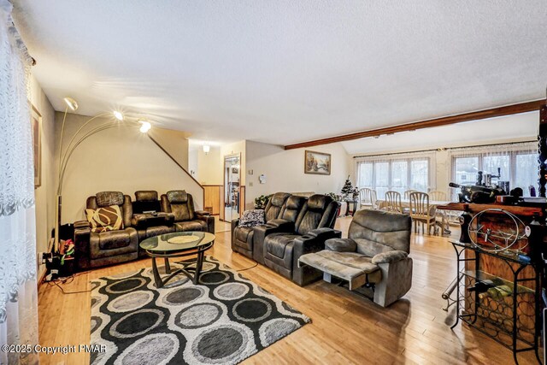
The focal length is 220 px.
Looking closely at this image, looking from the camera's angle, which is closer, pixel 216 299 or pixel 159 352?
pixel 159 352

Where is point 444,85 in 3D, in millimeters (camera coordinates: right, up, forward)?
(1934, 1105, 2498)

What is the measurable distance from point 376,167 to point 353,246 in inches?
254

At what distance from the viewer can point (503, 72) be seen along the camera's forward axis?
217 cm

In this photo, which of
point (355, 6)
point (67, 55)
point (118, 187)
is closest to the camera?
point (355, 6)

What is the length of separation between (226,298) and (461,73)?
3.41 meters

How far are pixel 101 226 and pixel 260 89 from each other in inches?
132

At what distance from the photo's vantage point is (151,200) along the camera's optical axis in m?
4.41

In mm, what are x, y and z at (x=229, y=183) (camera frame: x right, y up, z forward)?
(-1747, -34, 8742)

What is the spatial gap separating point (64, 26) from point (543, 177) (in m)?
3.89

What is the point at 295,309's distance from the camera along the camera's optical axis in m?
2.25

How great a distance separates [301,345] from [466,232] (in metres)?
1.78

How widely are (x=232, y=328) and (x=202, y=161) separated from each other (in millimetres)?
6888

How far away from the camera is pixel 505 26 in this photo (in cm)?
155

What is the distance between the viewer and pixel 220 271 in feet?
10.4

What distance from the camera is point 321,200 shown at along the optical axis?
350 cm

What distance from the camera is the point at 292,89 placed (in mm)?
2703

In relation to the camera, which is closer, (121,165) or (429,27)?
(429,27)

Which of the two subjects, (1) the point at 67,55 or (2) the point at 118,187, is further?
(2) the point at 118,187

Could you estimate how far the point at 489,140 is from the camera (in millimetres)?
5859

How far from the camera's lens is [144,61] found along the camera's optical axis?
209 cm

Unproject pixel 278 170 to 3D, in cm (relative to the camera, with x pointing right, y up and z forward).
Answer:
(15, 37, 680)

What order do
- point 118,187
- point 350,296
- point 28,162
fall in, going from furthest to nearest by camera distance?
1. point 118,187
2. point 350,296
3. point 28,162
